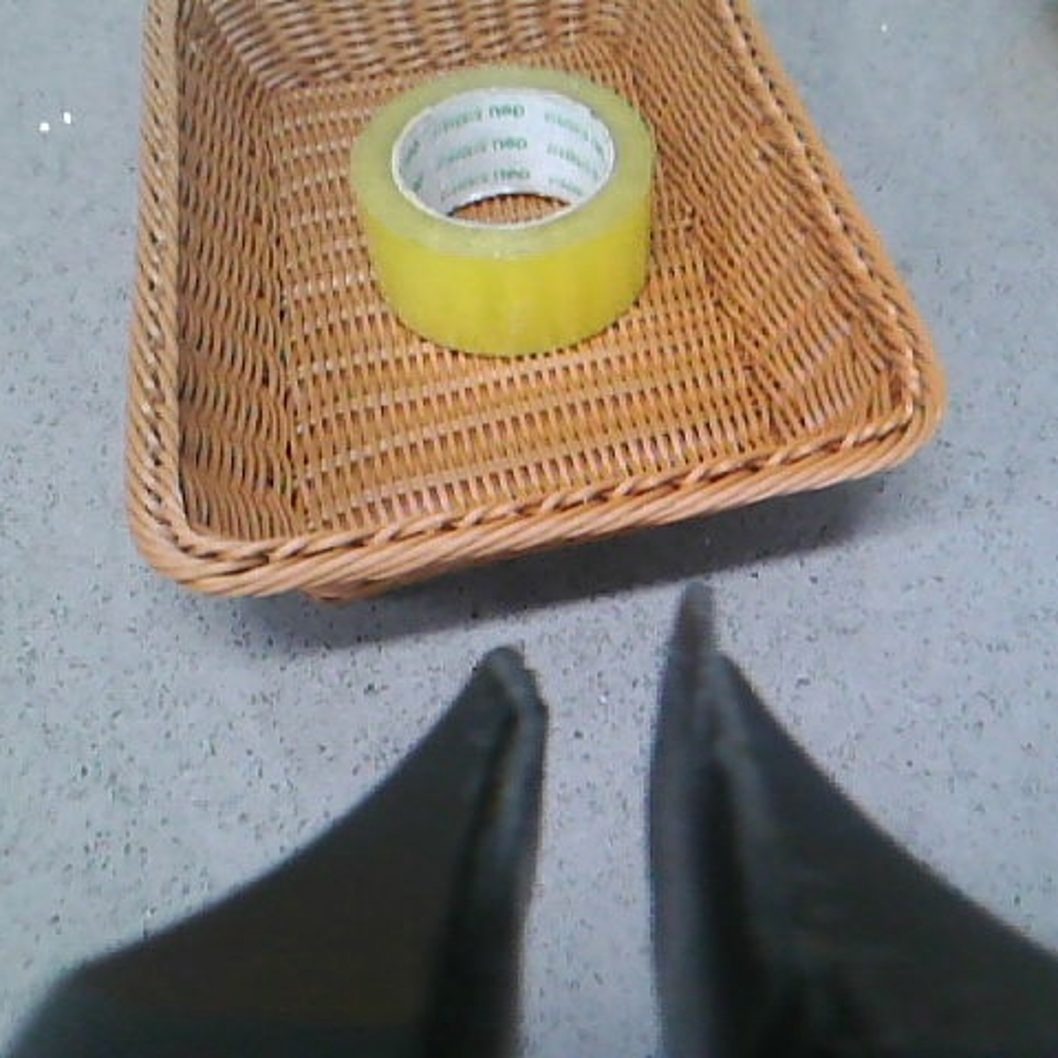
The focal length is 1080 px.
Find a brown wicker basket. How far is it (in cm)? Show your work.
Position in the image: (322, 452)
Edges: (137, 299), (909, 299)
Span in the image = 909 - 137 = 772 px
Actual span ≈ 24.9 cm
Depth = focal length × actual span / span in the image = 1080 × 24.9 / 772 = 34.8 cm
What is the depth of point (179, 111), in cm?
42.0
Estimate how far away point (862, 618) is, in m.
0.36
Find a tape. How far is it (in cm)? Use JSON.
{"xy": [470, 137], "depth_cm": 43.1}
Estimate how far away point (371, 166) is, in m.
0.39
